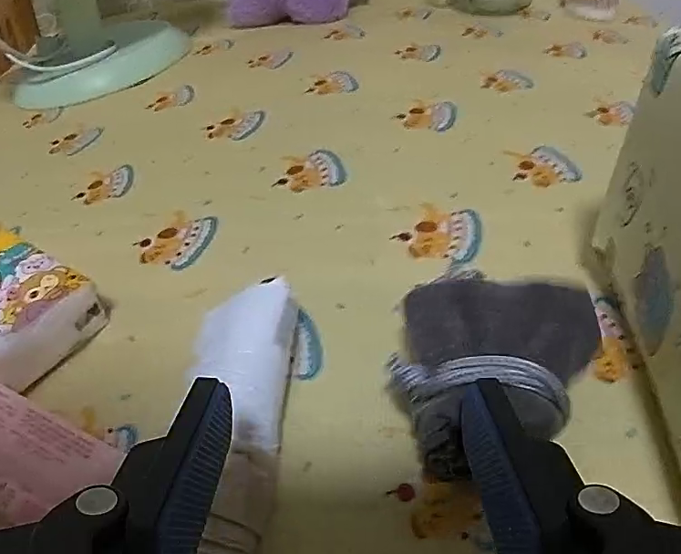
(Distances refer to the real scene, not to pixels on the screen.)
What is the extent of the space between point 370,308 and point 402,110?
16.9 cm

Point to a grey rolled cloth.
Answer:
(478,352)

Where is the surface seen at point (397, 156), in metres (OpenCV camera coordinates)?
(0.030, -0.063, 0.290)

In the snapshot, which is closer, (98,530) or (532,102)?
(98,530)

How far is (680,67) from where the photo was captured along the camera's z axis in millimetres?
125

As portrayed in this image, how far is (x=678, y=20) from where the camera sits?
576mm

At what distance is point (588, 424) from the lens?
16.0 centimetres

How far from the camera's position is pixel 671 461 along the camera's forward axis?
144 millimetres

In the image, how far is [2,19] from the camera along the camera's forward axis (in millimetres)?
546

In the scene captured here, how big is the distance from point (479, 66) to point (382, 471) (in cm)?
32.0

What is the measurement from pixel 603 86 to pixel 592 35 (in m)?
0.127

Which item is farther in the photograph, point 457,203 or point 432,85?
point 432,85

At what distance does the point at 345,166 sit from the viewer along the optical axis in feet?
0.935

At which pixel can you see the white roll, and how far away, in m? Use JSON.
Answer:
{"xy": [250, 352], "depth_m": 0.173}

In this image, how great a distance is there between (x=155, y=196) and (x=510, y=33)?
13.20 inches

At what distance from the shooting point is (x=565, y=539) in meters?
0.069

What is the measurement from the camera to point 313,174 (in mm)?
282

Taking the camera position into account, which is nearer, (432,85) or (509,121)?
(509,121)

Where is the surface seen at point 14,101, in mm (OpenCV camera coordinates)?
(-300, -157, 434)
